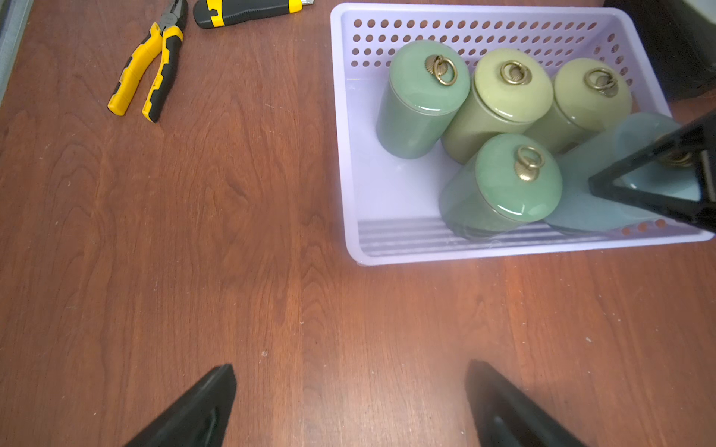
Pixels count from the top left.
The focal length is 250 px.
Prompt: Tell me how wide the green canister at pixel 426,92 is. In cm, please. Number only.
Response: 7.2

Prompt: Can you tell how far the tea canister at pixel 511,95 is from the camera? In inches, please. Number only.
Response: 9.2

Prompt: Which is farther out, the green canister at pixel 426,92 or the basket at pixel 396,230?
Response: basket

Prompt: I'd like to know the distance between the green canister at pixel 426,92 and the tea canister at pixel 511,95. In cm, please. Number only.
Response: 8.1

